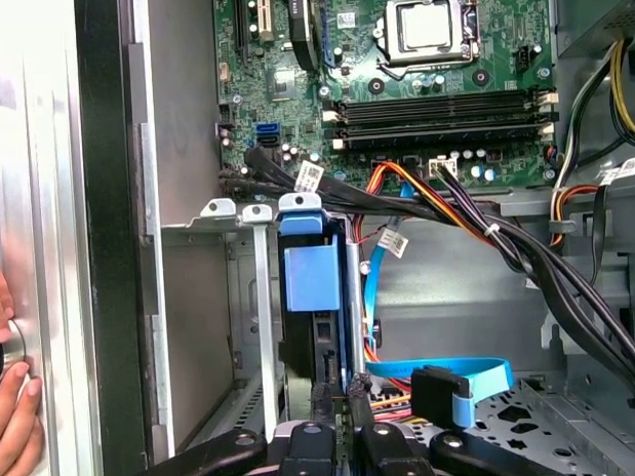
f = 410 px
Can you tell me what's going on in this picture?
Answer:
A gripper reaches into an open computer case with a green motherboard, bundled cables and a blue-framed part, while someone's fingers show at the left edge.
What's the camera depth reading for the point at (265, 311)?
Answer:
I'd say 0.168 m.
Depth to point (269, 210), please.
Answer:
Approximately 0.165 m.
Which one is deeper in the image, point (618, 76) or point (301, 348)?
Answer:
Point (618, 76) is the more distant one.
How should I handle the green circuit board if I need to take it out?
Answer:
Hold it gently by its edges.
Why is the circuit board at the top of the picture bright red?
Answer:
The circuit board is actually green, not red.
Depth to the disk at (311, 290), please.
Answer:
Approximately 0.165 m.
